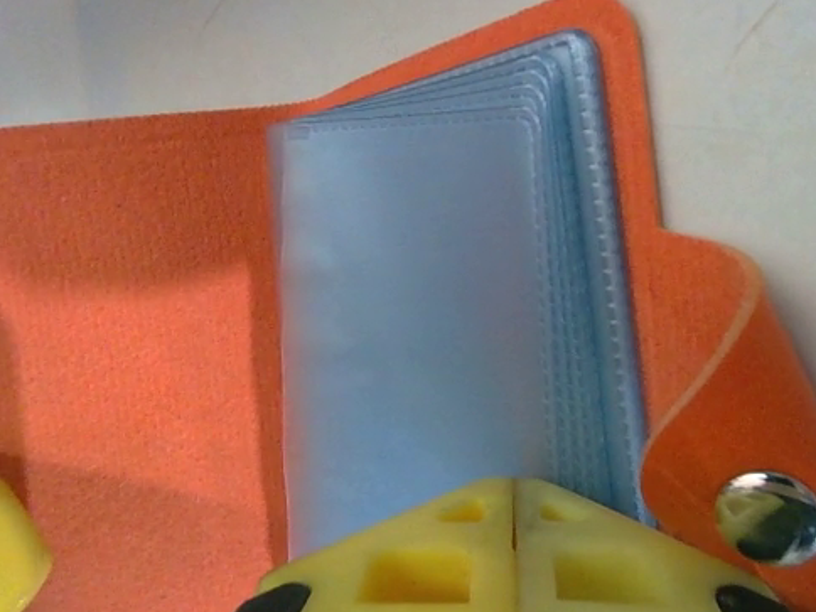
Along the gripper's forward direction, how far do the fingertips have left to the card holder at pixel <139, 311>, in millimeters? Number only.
41
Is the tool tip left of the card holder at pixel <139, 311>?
No
